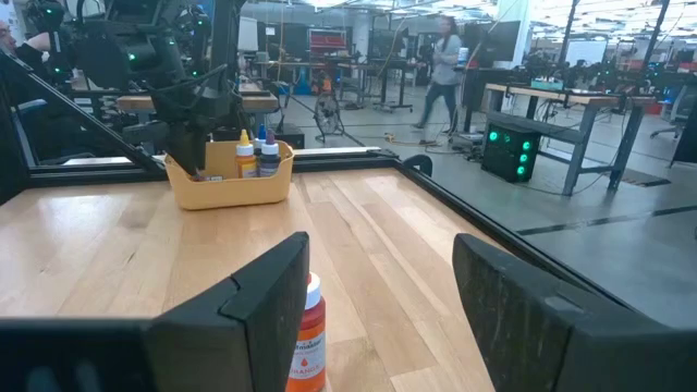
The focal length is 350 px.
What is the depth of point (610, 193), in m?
3.26
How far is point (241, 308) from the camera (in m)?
0.06
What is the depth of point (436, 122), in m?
4.71
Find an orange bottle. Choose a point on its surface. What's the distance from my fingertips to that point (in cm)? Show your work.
Where the fingertips would meet: at (382, 253), depth ≈ 10.9 cm
Orange bottle: at (245, 158), depth ≈ 57.1 cm
Ahead = object depth - fingertip depth = 57.1 - 10.9 = 46.2 cm
Right of the fingertips ≈ -17.8 cm
Down from the fingertips ≈ -7.6 cm
Distance = √(ahead² + right² + down²) = √(46.2² + (-17.8)² + (-7.6)²) = 50.1 cm
